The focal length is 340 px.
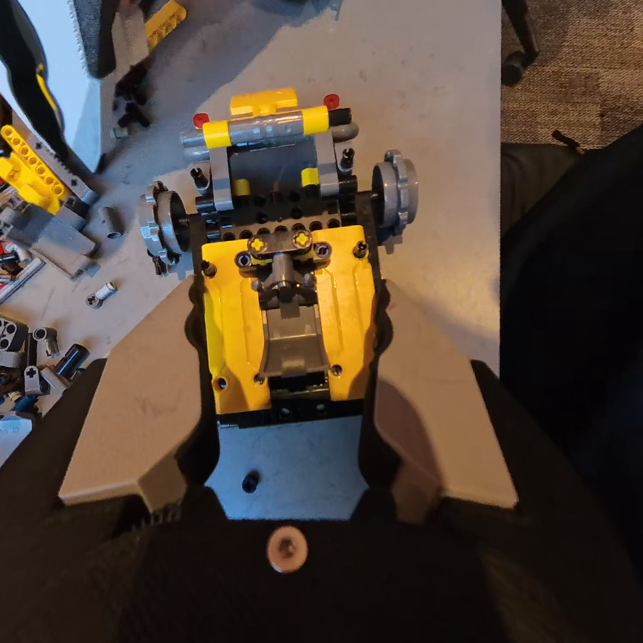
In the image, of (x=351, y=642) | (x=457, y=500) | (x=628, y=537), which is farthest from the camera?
(x=628, y=537)

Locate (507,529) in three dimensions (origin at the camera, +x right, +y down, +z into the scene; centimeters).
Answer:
(3.0, 3.4, 6.0)

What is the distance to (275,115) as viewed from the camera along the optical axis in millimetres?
138

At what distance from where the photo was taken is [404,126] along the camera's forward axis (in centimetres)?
19.5

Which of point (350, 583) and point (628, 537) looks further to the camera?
point (628, 537)

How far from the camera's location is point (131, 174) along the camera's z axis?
0.606 feet

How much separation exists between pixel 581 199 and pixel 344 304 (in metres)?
0.178

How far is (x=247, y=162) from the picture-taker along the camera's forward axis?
157 millimetres

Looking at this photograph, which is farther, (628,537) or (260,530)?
(628,537)

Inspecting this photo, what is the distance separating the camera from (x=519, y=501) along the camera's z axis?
6.4 centimetres

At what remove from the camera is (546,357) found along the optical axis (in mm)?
201

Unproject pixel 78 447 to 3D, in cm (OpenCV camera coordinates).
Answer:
(-4.8, 2.5, 6.4)

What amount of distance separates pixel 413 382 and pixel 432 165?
0.154 meters

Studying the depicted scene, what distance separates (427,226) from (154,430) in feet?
0.556

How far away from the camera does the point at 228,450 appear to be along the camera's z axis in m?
0.174

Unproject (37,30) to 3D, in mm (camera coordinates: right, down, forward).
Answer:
(-109, -111, 117)

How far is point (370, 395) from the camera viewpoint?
0.082 m

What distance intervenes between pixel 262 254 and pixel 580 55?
1298 millimetres

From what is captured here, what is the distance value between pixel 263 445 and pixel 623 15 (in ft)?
4.828

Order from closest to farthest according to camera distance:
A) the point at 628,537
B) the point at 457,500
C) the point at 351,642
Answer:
the point at 351,642
the point at 457,500
the point at 628,537

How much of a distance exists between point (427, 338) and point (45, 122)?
0.210 m

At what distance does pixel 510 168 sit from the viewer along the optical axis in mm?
293
